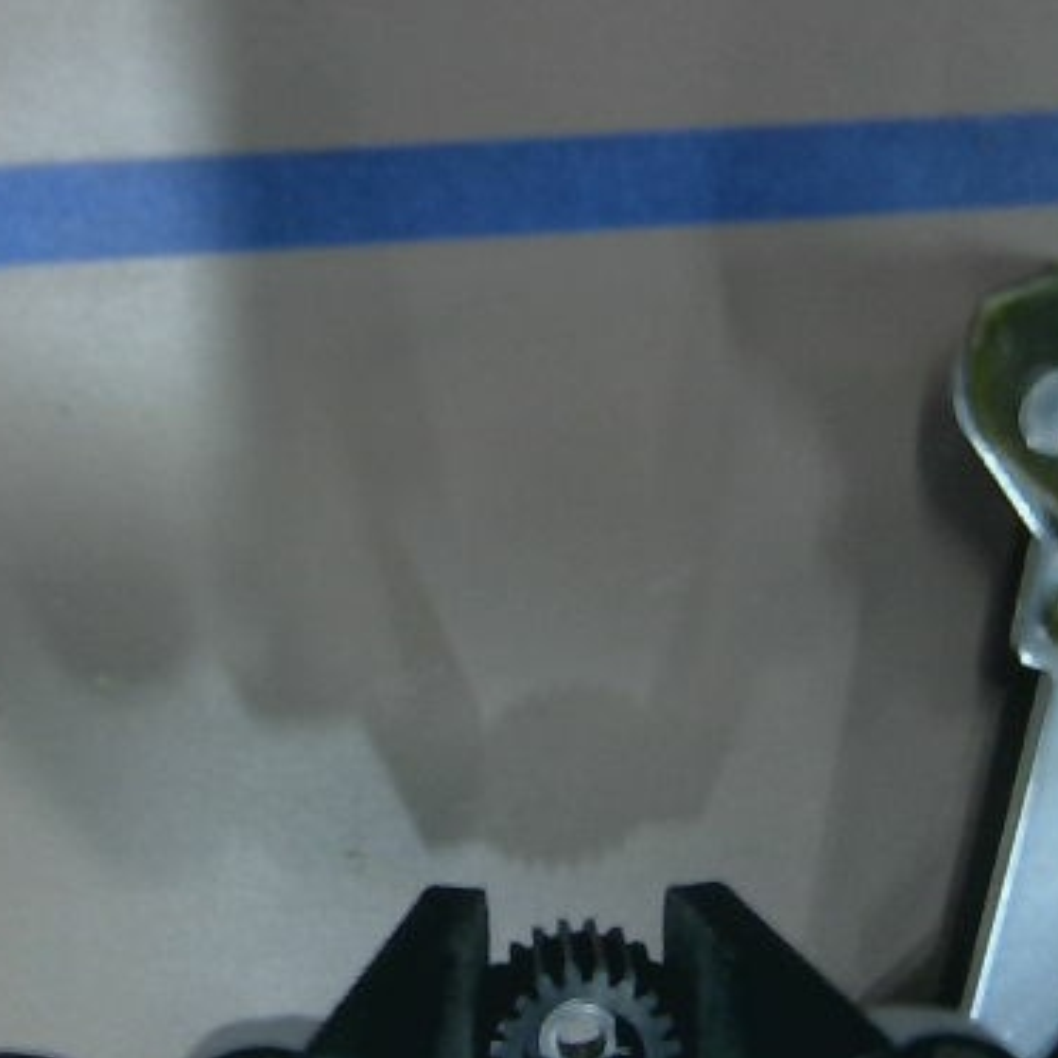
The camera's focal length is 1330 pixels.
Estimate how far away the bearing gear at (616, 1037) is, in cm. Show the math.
Actual size ≈ 1.9 cm
Edges: (505, 1014), (679, 1051)
Size in pixels = √((679 − 505)² + (1051 − 1014)²) = 178 px
Distance = focal length × actual size / size in pixels = 1330 × 1.9 / 178 = 14.2 cm
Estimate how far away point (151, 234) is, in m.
0.14
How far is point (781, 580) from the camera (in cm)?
16.5
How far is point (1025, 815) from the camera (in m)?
0.16
